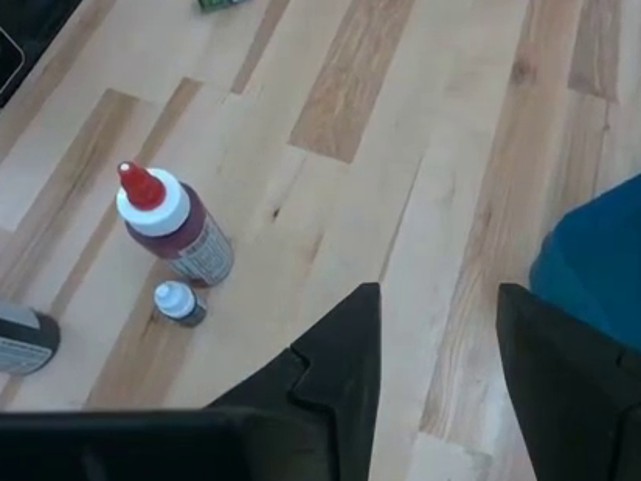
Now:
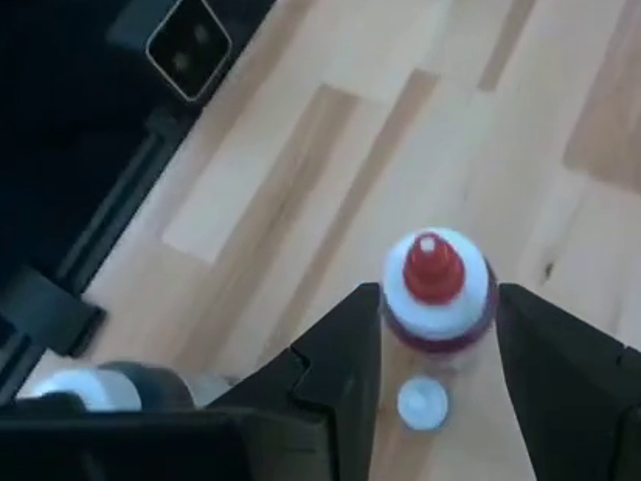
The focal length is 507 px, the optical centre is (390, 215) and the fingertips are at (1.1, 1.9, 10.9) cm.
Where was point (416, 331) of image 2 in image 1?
[142, 231]
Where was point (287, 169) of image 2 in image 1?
[79, 155]
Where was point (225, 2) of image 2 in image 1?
[15, 22]
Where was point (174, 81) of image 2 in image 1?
out of view
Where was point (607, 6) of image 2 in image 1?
[324, 34]
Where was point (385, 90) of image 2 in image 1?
[159, 93]
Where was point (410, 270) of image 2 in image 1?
[128, 188]
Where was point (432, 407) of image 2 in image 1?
[181, 301]
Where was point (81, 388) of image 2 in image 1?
out of view
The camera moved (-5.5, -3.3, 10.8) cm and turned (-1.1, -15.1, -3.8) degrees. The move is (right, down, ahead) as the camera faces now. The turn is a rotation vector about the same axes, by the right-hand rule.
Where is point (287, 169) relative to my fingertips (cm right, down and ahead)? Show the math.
Match in image 1: (79, 155)
Lens distortion: too large to triangulate
Depth ~ 25.6 cm
Right of the camera = (x - centre x) * depth / focal length = (287 - 390) * 25.6 / 507 = -5.2 cm
Down from the camera = (y - centre y) * depth / focal length = (169 - 215) * 25.6 / 507 = -2.3 cm
From the fingertips = (right, down, depth) - fingertips = (-5.2, -2.3, 25.6) - (1.1, 1.9, 10.9) = (-6.3, -4.2, 14.7) cm
Would the fingertips close on that exact spot? no
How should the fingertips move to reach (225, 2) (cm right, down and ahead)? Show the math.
Match in image 1: (15, 22)
Lens distortion: small, but the parallax is too slight for a reliable depth
Depth ~ 26.7 cm
Right of the camera = (x - centre x) * depth / focal length = (225 - 390) * 26.7 / 507 = -8.7 cm
Down from the camera = (y - centre y) * depth / focal length = (2 - 215) * 26.7 / 507 = -11.2 cm
From the fingertips = (right, down, depth) - fingertips = (-8.7, -11.2, 26.7) - (1.1, 1.9, 10.9) = (-9.8, -13.1, 15.8) cm
Would the fingertips close on that exact spot? no
